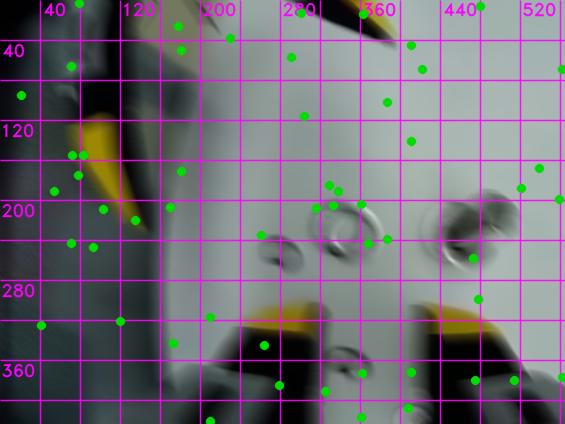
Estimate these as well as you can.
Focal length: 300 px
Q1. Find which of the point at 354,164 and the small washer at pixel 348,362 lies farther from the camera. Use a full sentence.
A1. Between the point at 354,164 and the small washer at pixel 348,362, the greater distance from the camera belongs to the point at 354,164.

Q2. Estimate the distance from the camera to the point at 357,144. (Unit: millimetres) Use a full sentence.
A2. The depth of the point at 357,144 is 192 mm.

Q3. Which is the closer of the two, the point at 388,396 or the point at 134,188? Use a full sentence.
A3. Out of the point at 388,396 and the point at 134,188, closest to the camera is the point at 134,188.

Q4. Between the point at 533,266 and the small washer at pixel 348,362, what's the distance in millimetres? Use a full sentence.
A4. The 3D distance between the point at 533,266 and the small washer at pixel 348,362 comes to 131 mm.

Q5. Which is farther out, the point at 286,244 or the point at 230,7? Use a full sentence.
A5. Of the two, the point at 286,244 and the point at 230,7, the farther is the point at 230,7.

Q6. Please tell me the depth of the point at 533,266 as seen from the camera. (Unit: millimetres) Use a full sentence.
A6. The point at 533,266 lies at roughly 137 mm from the camera.

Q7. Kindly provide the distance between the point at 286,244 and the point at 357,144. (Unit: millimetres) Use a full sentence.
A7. Measured point to point, the point at 286,244 and the point at 357,144 are 81 mm apart.

